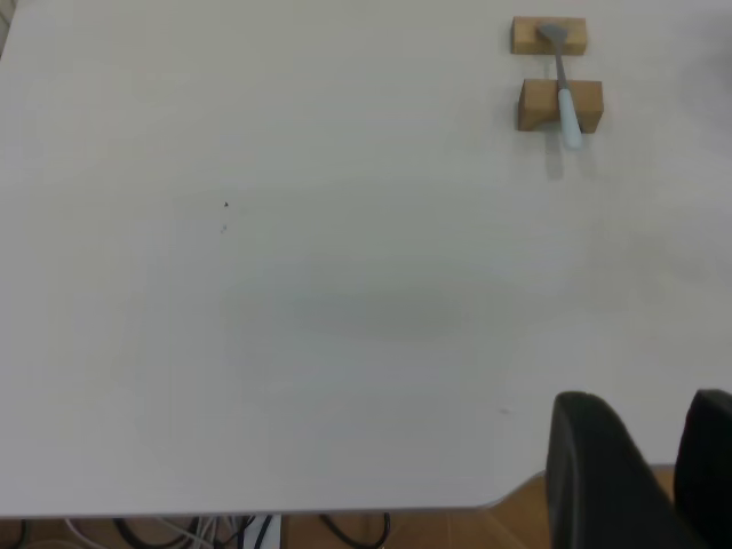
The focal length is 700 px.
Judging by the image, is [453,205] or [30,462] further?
[453,205]

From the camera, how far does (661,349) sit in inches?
19.41

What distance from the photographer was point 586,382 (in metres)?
0.485

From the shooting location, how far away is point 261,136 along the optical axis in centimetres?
58.6

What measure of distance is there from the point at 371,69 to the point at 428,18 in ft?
0.252

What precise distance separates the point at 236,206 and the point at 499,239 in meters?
0.208

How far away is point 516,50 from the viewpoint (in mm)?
615

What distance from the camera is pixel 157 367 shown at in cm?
50.1

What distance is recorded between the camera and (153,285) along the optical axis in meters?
0.530

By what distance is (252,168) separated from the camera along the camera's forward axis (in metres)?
0.573

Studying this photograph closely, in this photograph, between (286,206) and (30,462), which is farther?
(286,206)

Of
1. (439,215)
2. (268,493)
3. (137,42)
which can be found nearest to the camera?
(268,493)

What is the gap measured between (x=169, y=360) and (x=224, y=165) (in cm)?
17.1

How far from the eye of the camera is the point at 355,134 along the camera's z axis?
1.917ft

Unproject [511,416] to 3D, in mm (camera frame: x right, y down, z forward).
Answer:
(94, 91, 476)

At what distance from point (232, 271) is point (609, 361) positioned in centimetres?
28.1

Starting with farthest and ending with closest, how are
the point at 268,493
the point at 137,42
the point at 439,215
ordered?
the point at 137,42, the point at 439,215, the point at 268,493

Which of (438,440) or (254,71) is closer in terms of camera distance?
(438,440)

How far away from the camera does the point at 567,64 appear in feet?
2.002

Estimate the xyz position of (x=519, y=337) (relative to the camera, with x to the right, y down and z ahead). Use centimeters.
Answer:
(10.4, 4.0, 50.1)

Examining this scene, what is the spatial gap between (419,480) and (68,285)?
11.75 inches

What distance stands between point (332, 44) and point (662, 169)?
0.988 ft

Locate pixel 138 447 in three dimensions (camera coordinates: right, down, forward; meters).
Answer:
(-0.158, 0.112, 0.476)
